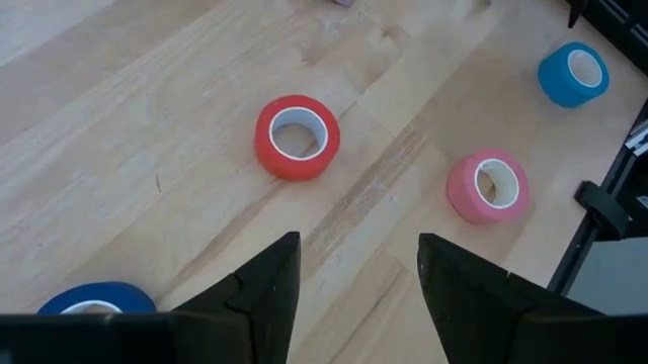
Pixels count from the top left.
In a frame centered on the pink roll @ (x=488, y=187) with image x pointing right, is the x coordinate of the red roll @ (x=296, y=137) positive or negative?
1. positive 2. negative
2
To stack the red roll @ (x=296, y=137) on top of the pink roll @ (x=488, y=187), which way across the picture must the red roll @ (x=296, y=137) be moved, left or right?
1. right 2. left
1
